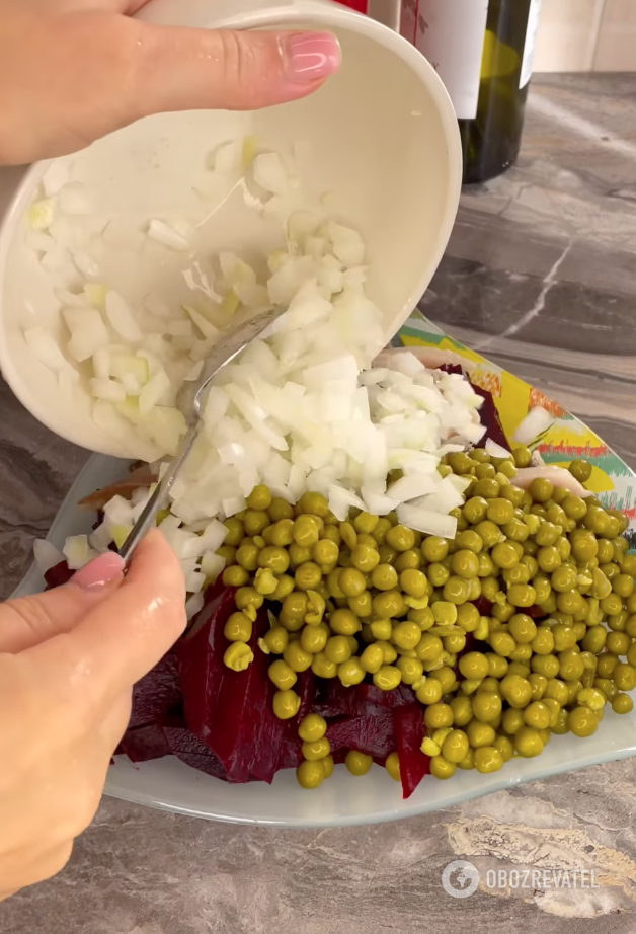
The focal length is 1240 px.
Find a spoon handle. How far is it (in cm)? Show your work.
Position in the image: (159, 495)
Edges: (124, 559), (200, 421)
Span in pixels = √((200 - 124)² + (559 - 421)²) = 158 px
Real span ≈ 4.1 cm
Depth = focal length × real span / span in pixels = 1240 × 4.1 / 158 = 32.2 cm
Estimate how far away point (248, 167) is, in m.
0.361
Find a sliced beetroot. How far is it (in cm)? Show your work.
Position in the image: (236, 698)
Edges: (202, 611), (268, 779)
Span in pixels = √((268 - 202)² + (779 - 611)²) = 180 px
Real span ≈ 4.8 cm
Depth = focal length × real span / span in pixels = 1240 × 4.8 / 180 = 33.1 cm
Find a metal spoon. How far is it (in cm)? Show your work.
Position in the image: (194, 416)
Edges: (122, 556), (280, 305)
Span in pixels = √((280 - 122)² + (556 - 305)²) = 297 px
Real span ≈ 8.5 cm
Depth = focal length × real span / span in pixels = 1240 × 8.5 / 297 = 35.5 cm
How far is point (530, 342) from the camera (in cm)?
47.8
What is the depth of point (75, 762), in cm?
23.6
